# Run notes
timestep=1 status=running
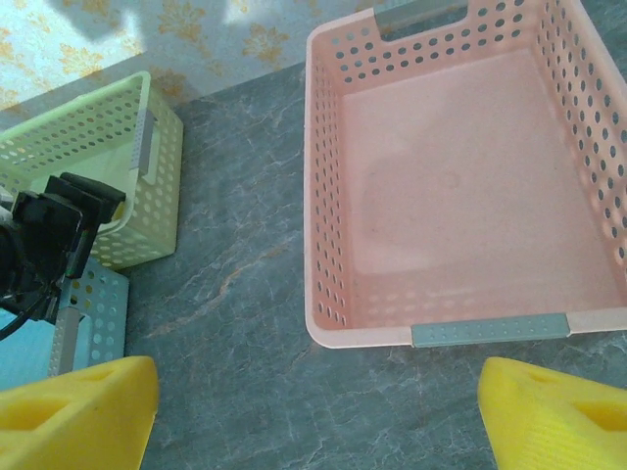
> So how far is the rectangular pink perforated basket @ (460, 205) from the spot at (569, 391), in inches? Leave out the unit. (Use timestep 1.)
10.6
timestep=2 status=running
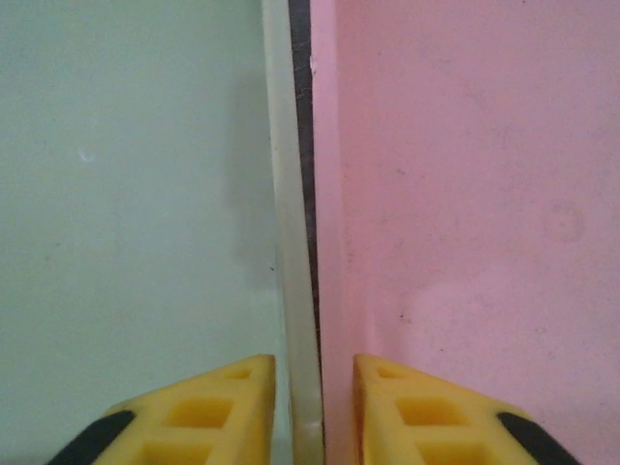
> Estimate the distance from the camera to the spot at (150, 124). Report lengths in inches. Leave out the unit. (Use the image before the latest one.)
16.0
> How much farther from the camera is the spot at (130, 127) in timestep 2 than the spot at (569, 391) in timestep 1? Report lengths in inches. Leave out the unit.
3.5
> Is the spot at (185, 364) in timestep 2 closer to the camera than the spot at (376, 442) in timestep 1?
Yes.
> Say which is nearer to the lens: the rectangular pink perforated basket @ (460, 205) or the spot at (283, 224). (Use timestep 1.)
rectangular pink perforated basket @ (460, 205)
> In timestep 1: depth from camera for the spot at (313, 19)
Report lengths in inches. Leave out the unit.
17.0
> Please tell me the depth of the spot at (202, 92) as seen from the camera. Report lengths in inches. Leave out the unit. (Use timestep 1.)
20.1
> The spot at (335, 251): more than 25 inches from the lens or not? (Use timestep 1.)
No.
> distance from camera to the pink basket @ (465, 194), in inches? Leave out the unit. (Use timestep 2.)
6.3
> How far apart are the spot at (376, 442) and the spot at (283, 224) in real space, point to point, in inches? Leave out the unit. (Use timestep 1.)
8.1
